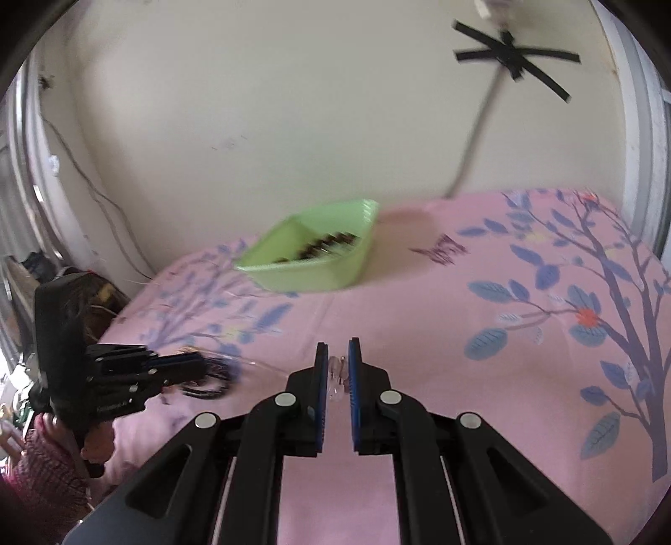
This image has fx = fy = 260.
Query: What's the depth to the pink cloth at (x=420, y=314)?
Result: 23.1 centimeters.
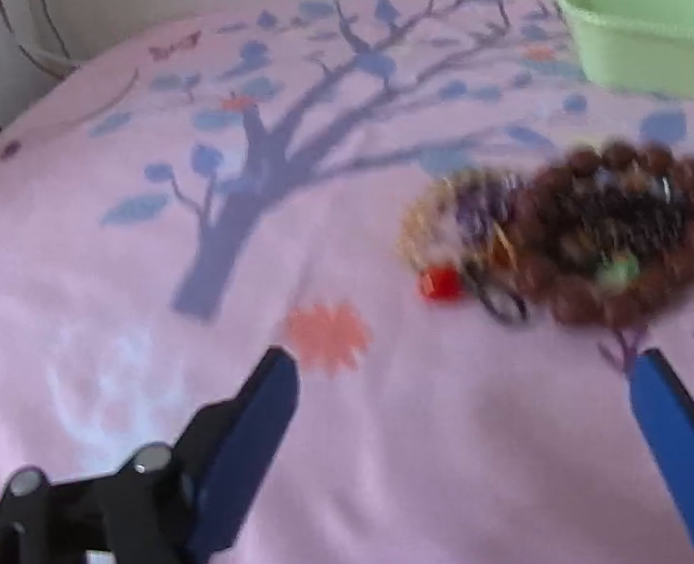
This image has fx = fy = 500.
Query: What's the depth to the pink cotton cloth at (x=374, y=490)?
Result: 14.2 centimeters.
